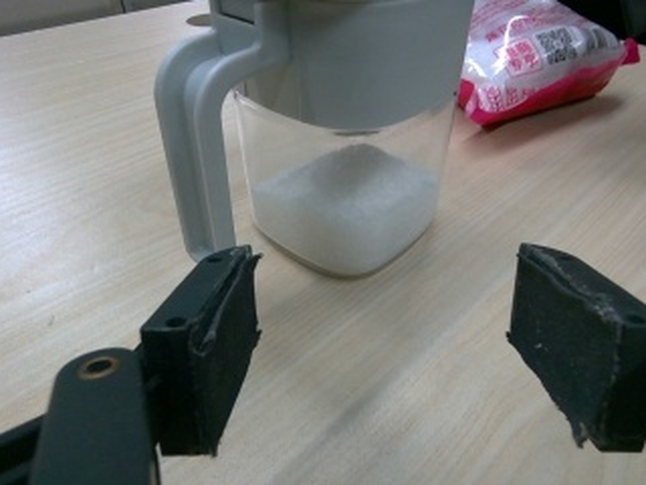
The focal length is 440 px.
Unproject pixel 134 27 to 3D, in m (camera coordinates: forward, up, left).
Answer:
(0.450, 0.216, 0.189)

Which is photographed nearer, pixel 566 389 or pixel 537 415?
pixel 566 389

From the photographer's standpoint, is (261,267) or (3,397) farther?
(261,267)

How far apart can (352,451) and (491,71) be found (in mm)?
224

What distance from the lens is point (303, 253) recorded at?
7.08 inches

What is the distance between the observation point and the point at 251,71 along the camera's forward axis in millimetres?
116

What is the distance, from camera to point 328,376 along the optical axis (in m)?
0.146

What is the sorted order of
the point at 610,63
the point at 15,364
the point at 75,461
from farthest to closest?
the point at 610,63 → the point at 15,364 → the point at 75,461

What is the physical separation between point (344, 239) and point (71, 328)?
0.105m

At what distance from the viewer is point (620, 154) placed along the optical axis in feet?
0.809

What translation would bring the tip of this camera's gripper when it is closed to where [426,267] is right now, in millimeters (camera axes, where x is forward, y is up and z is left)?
(70, -3, -27)

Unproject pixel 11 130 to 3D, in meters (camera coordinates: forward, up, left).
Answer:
(0.285, 0.070, 0.194)

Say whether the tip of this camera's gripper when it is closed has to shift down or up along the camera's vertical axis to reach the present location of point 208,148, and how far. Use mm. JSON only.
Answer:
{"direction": "up", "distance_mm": 33}

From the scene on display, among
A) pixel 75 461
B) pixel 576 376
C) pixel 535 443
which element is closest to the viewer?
pixel 75 461

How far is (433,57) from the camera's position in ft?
0.421

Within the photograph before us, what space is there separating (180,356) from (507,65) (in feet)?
0.835

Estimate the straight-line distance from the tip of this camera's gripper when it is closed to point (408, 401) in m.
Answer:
0.051

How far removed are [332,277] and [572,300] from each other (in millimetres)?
114

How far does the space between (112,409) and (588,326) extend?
0.073 meters

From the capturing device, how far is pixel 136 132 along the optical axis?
0.919 feet

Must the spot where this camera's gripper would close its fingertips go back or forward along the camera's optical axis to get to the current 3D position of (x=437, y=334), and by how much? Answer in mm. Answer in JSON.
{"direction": "forward", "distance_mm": 45}

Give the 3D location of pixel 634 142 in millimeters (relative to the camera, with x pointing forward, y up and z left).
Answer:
(257, 62, -193)

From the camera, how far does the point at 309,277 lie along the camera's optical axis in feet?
0.594

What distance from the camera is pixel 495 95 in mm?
246

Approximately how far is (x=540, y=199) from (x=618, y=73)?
215 millimetres

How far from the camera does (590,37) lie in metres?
0.261

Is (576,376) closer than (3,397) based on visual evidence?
Yes
